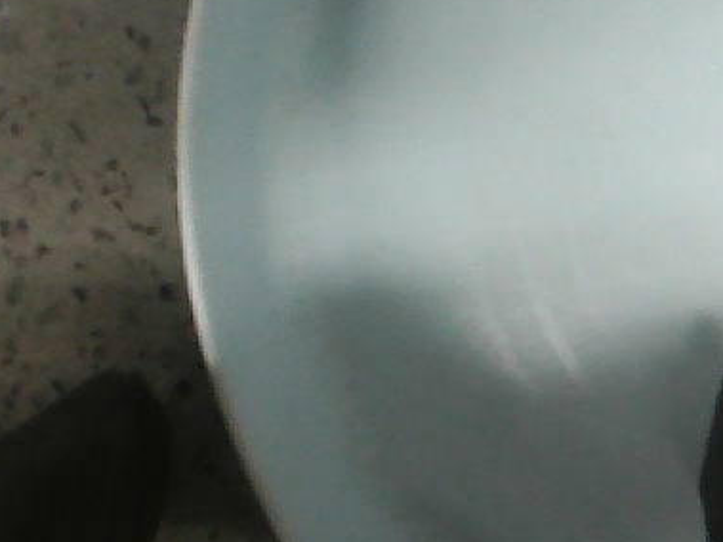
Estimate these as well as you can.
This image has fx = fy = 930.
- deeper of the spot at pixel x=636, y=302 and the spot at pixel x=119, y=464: the spot at pixel x=636, y=302
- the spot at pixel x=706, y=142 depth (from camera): 5 inches
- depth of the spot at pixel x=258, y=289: 5 inches
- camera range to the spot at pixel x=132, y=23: 5 inches
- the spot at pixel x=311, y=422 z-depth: 5 inches
